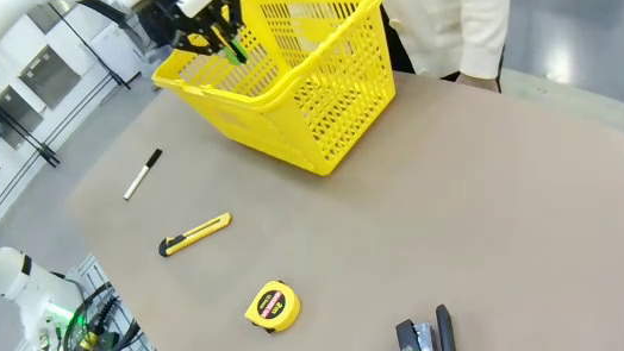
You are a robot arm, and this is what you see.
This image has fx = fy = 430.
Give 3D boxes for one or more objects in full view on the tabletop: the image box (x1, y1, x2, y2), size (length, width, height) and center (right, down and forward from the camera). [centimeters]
yellow tape measure: [244, 281, 300, 332], [6.0, 5.6, 2.4], [-4.2, 16.4, 50.8] cm

